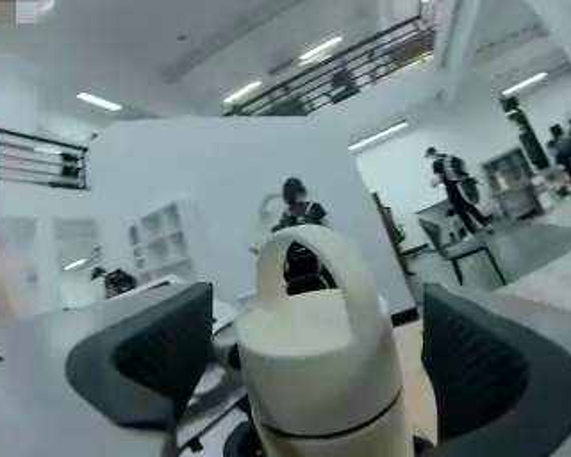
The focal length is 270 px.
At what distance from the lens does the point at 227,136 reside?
2.897 metres

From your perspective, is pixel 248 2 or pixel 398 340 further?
pixel 248 2

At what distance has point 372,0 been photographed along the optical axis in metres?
4.854

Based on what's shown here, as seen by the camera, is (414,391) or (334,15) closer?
(414,391)

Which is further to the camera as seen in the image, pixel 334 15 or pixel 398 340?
pixel 334 15

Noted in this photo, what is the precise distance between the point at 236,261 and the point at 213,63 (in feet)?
17.909

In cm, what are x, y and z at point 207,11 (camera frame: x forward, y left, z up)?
(425.6, 172.1, 425.0)

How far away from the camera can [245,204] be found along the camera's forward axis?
2.847 m

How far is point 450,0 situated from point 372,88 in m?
1.818

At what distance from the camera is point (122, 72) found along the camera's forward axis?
5099 mm

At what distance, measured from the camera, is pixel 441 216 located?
14.670 ft

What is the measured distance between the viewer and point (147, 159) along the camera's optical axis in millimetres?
3312

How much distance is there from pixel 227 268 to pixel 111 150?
8.088 feet

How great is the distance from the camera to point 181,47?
5010 mm

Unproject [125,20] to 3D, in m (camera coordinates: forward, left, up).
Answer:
(3.823, 3.239, 3.726)

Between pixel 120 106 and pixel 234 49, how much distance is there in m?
3.494

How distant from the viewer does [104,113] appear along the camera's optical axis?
6.228 m
